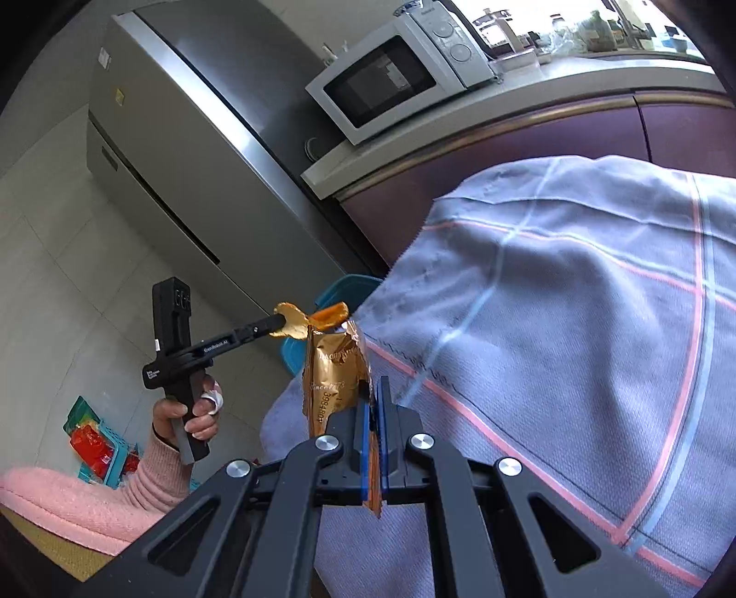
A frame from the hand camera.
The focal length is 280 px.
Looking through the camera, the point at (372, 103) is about 0.593m away.
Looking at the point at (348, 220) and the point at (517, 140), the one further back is the point at (348, 220).
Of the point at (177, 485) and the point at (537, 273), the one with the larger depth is the point at (177, 485).
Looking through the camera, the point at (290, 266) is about 0.789m away.
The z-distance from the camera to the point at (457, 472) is 0.065m.
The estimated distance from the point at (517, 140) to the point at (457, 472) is 0.535m.
